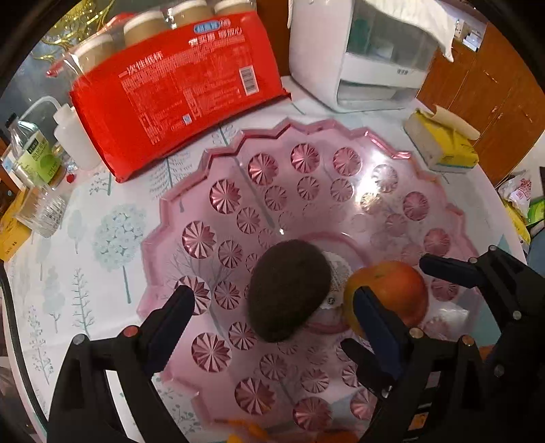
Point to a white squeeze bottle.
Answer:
[73, 136]

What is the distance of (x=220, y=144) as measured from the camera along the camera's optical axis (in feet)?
0.85

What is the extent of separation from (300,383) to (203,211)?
0.15 meters

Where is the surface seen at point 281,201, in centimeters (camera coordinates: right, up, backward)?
(1.0, 2.8, -19.7)

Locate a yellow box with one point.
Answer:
[443, 147]

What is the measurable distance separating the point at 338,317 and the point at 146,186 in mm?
264

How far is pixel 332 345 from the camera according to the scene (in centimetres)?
15.4

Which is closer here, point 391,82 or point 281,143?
point 281,143

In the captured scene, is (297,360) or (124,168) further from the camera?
(124,168)

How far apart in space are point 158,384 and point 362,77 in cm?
44.0

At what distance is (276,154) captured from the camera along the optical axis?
0.19 m

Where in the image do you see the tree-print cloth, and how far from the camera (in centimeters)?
[112, 235], 20.0 centimeters

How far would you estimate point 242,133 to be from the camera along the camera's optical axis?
0.17 m

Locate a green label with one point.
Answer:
(34, 157)

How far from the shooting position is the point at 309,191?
0.663 feet

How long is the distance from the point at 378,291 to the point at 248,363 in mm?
101

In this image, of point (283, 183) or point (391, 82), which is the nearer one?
point (283, 183)

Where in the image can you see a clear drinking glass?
(41, 211)

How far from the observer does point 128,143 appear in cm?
18.9

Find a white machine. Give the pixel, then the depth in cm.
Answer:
(361,65), 19.7 cm

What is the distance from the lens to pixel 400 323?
0.07 meters

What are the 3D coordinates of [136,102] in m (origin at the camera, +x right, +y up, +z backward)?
(-0.151, 0.144, -0.165)

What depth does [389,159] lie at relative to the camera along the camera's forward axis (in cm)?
17.9
